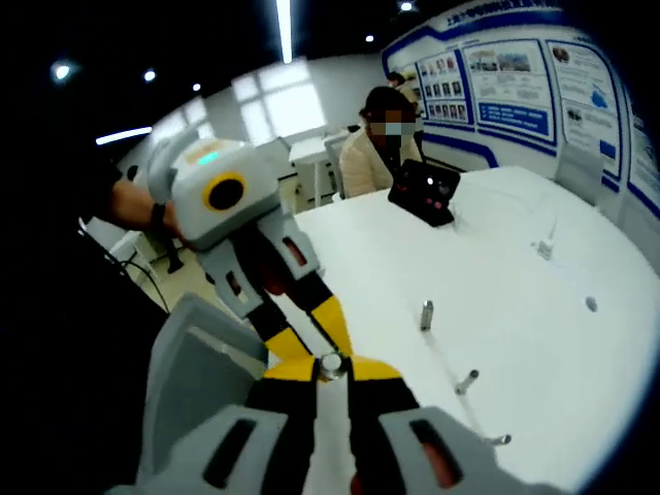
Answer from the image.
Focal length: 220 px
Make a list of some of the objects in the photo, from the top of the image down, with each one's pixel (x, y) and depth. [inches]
1. gray chair: [333, 145]; 46.1 in
2. white desk: [311, 151]; 78.6 in
3. black tablet: [426, 191]; 20.3 in
4. gray chair: [203, 362]; 9.5 in

